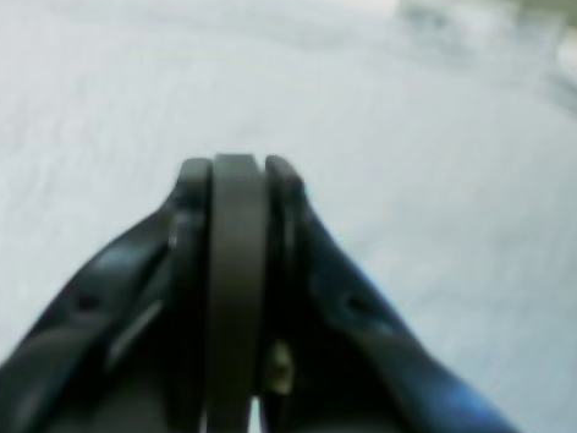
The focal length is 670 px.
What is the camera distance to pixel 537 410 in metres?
0.308

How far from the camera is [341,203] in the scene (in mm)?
364

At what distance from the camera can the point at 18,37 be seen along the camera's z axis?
363 millimetres

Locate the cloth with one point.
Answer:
[483,220]

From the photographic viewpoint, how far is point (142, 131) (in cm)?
34.4

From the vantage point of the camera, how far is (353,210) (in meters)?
0.363

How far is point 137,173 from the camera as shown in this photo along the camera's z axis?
322mm

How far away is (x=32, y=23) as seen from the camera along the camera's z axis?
0.374 meters
